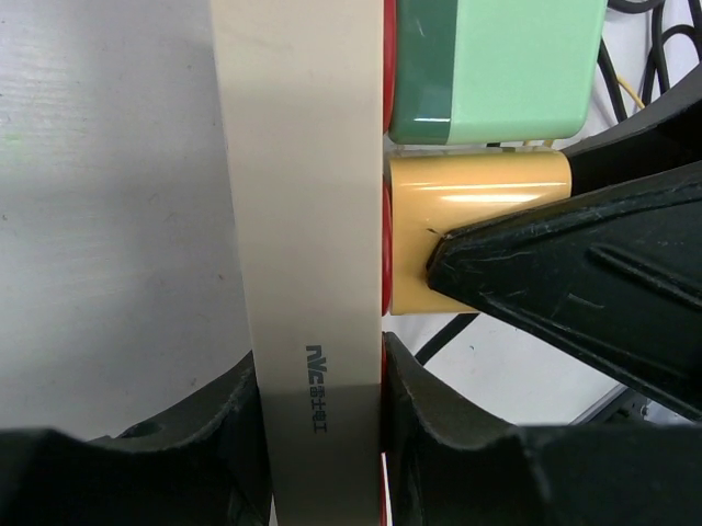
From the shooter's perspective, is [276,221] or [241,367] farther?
[241,367]

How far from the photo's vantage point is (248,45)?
7.2 centimetres

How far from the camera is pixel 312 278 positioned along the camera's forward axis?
8.7 cm

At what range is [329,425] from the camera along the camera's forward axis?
100mm

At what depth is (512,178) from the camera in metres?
0.097

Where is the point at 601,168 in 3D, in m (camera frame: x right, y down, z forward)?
(0.071, -0.029, 0.124)

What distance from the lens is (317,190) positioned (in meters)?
0.081

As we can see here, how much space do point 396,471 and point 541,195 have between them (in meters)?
0.072

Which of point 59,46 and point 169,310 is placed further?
point 169,310

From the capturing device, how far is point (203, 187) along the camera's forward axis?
0.146 meters

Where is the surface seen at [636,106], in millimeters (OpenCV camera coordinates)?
(237, -136, 360)

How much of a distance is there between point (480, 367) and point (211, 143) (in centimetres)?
21.9

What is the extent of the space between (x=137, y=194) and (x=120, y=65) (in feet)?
0.124

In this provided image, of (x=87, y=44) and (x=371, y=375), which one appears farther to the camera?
(x=87, y=44)

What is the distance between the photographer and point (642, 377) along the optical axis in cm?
9.8

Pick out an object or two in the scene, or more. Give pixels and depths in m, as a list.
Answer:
- power strip [313, 219]: 0.083 m
- yellow plug [439, 192]: 0.095 m

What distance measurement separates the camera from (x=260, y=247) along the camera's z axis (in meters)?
0.084

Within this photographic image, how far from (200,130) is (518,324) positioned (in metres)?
0.116
